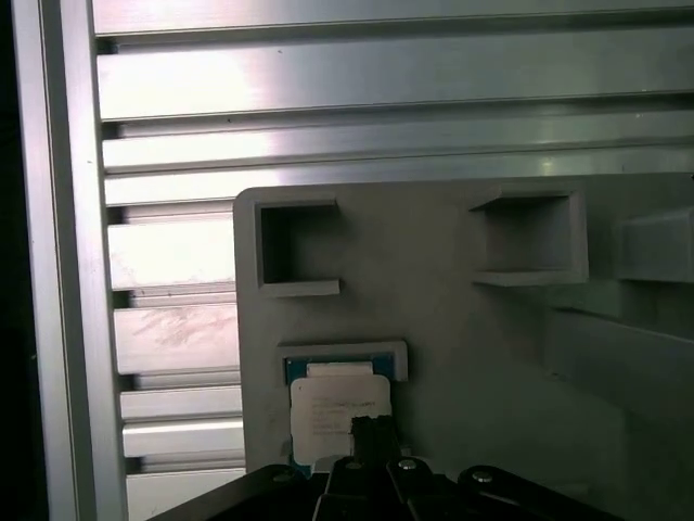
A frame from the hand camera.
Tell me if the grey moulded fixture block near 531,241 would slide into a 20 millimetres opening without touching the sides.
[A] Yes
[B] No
B
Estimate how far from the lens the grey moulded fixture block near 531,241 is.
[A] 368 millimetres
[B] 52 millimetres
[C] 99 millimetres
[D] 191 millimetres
D
